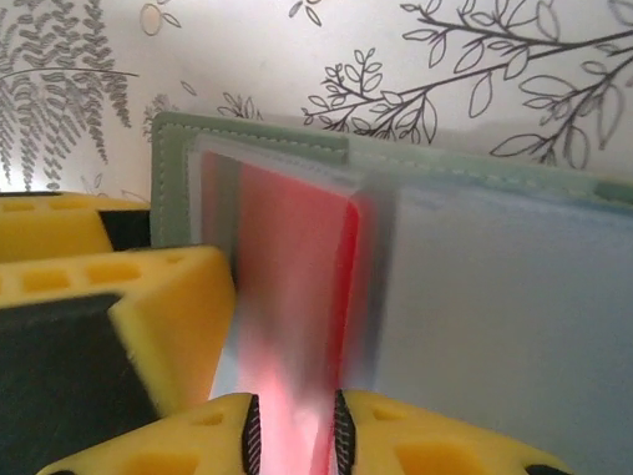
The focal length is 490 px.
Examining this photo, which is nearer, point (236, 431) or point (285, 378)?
point (236, 431)

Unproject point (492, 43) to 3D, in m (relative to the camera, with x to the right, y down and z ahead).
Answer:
(0.028, -0.031, 0.079)

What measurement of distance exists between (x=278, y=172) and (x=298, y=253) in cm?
1.8

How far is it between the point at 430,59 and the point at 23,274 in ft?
0.27

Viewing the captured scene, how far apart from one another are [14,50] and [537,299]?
0.19m

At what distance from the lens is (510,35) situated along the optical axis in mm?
77

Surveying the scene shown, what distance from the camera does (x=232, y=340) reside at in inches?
4.98

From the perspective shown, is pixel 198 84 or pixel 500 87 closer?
pixel 500 87

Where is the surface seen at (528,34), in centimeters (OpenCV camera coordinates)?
(3.3, -3.1, 7.6)

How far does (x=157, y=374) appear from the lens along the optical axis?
0.277 ft

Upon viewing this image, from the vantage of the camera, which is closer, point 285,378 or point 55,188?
point 285,378

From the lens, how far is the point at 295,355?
0.367 feet

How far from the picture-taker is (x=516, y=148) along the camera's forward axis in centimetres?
8.2

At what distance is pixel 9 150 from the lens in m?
0.19

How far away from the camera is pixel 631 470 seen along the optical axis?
83mm

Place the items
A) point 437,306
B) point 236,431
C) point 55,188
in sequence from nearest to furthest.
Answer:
point 236,431, point 437,306, point 55,188

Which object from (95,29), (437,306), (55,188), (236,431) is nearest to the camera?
(236,431)

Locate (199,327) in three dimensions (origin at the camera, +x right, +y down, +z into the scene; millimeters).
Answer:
(-24, 19, 100)

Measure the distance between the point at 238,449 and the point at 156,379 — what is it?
0.02 meters

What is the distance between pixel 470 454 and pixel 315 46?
7.8 centimetres

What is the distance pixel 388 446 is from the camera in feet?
0.23

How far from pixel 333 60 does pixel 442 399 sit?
71mm

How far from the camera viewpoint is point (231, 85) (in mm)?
114
